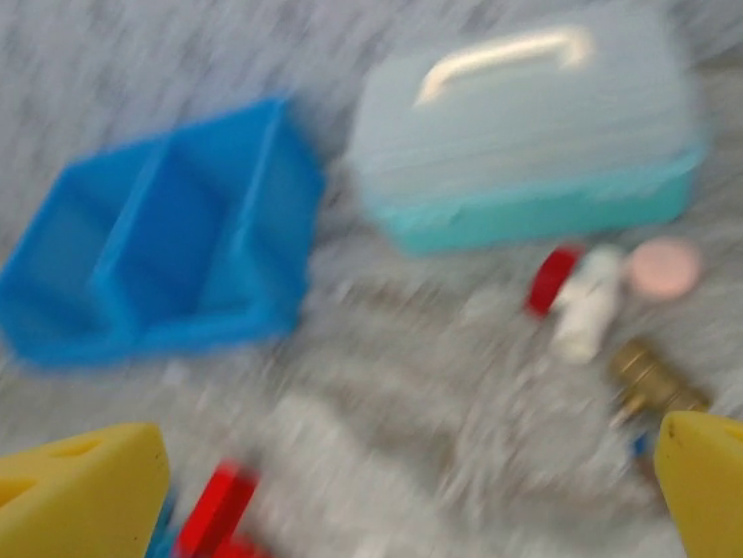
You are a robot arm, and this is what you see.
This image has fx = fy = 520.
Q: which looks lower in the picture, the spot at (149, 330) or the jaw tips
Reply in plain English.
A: The jaw tips are lower in the picture.
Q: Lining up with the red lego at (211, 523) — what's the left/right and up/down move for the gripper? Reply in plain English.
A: Move the gripper 0.140 metres left and 0.269 metres down.
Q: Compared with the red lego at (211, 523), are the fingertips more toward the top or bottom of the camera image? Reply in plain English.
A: The fingertips are nearer the top of the camera image than the red lego at (211, 523).
